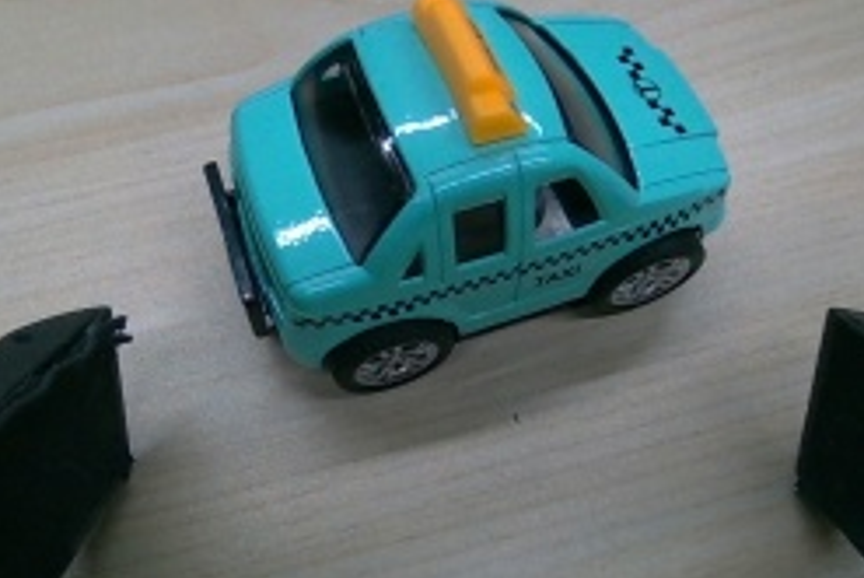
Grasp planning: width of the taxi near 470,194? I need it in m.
About 0.037 meters across.
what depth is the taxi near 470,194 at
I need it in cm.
Depth: 8.3 centimeters.
